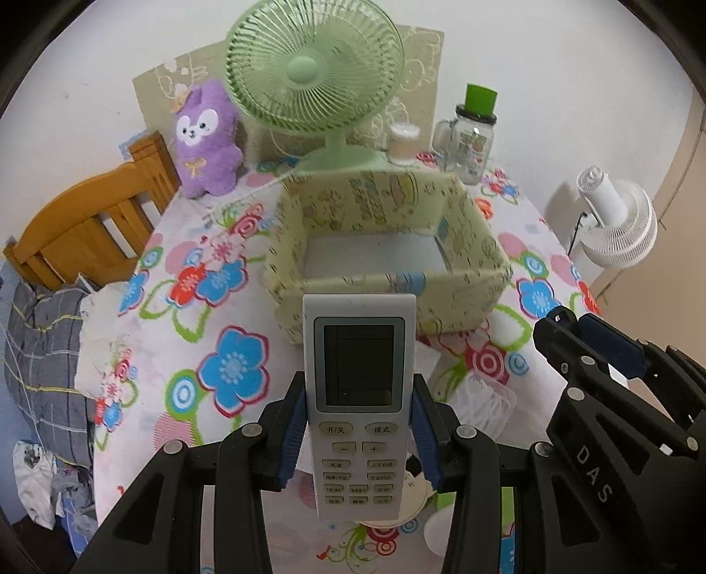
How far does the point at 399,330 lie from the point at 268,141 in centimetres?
52.5

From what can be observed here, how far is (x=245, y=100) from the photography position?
9.65 inches

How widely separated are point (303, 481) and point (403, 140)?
0.516 m

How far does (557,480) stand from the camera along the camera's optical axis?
0.048m

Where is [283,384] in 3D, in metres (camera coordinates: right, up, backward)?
(-0.068, -0.072, -0.244)

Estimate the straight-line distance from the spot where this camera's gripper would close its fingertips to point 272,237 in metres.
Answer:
0.141

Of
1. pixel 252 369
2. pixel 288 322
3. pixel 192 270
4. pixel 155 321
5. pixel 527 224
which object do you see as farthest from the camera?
pixel 527 224

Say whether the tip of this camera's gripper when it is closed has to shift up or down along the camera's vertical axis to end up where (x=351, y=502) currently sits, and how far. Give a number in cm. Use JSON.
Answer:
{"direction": "down", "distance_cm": 5.5}

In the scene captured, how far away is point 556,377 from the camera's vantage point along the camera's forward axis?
23.8 centimetres

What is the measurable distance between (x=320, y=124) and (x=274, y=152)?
24.7 centimetres

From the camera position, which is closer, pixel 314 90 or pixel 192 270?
pixel 314 90

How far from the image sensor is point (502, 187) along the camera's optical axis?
437mm

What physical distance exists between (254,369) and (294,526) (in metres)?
0.157

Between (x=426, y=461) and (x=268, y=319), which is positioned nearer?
(x=426, y=461)

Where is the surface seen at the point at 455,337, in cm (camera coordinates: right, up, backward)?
(10.5, -3.0, -27.1)

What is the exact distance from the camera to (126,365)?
0.799ft

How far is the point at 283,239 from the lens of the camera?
22.7 cm

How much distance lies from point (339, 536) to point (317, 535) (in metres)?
0.019

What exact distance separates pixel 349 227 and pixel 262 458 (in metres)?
0.291

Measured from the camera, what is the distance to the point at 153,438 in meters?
0.203

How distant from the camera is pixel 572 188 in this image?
584 millimetres

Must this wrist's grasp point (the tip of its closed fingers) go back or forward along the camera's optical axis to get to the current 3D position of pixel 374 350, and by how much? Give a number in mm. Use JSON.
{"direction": "back", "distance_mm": 27}

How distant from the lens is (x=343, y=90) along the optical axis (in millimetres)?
230

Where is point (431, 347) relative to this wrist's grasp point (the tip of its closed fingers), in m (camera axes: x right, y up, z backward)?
(0.077, -0.005, -0.134)

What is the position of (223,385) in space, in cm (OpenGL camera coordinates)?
(-13.3, -7.7, -24.1)

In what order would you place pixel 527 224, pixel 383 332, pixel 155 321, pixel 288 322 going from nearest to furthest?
pixel 383 332 < pixel 288 322 < pixel 155 321 < pixel 527 224

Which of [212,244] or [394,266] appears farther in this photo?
[212,244]
